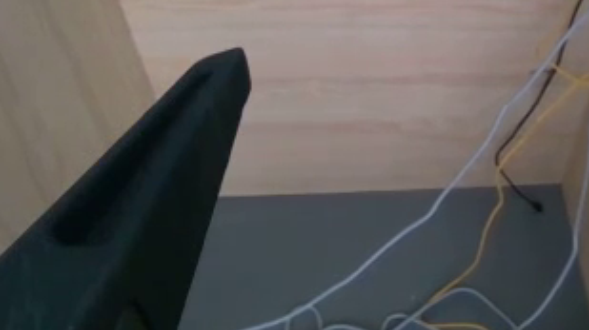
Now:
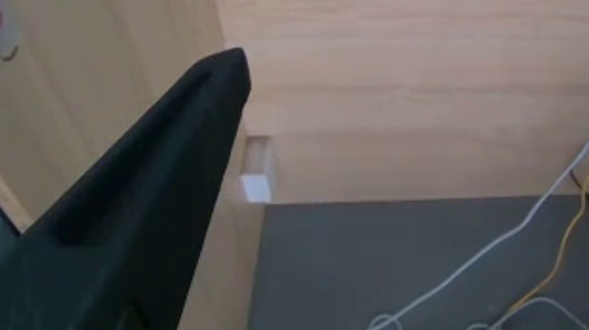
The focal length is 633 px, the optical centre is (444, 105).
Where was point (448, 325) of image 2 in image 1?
[367, 315]
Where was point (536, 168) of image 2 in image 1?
[463, 159]
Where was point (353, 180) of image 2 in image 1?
[281, 171]
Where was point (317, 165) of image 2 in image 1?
[242, 155]
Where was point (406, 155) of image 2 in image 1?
[330, 146]
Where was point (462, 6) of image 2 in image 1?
out of view
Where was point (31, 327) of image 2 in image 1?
on the gripper
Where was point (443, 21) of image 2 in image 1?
[346, 10]
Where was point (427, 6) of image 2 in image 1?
out of view
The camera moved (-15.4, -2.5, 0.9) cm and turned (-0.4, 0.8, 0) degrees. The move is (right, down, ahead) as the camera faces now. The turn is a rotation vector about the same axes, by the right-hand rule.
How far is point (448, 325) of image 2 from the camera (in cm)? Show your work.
Match in image 1: (367, 315)
Lens distortion: small
Corrected for the turn = (367, 315) rotated by (0.4, -0.8, 0) degrees = (358, 310)
Disparity in x = 358 − 448 = -90 px
Pixels from centre = 358 − 444 = -86 px
Depth = (focal length × move right − pixels from centre × move ahead) ÷ disparity = (633 × (-15.4) − (-86) × 0.9) ÷ (-90) = (-9748.2 − (-77.4)) ÷ (-90) = -9670.8 ÷ (-90) = 107.5 cm
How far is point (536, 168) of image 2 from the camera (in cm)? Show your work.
Match in image 1: (463, 159)
Lens distortion: small
Corrected for the turn = (463, 159) rotated by (0.4, -0.8, 0) degrees = (454, 155)
Disparity in x = 454 − 536 = -82 px
Pixels from centre = 454 − 444 = 10 px
Depth = (focal length × move right − pixels from centre × move ahead) ÷ disparity = (633 × (-15.4) − 10 × 0.9) ÷ (-82) = (-9748.2 − 9) ÷ (-82) = -9757.2 ÷ (-82) = 119.0 cm
